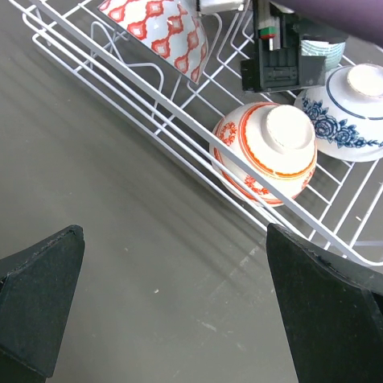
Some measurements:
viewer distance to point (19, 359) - 87 mm.
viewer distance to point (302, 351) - 110 mm.
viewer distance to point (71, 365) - 264 mm.
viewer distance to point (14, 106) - 321 mm.
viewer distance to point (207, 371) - 289 mm.
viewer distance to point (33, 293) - 95 mm.
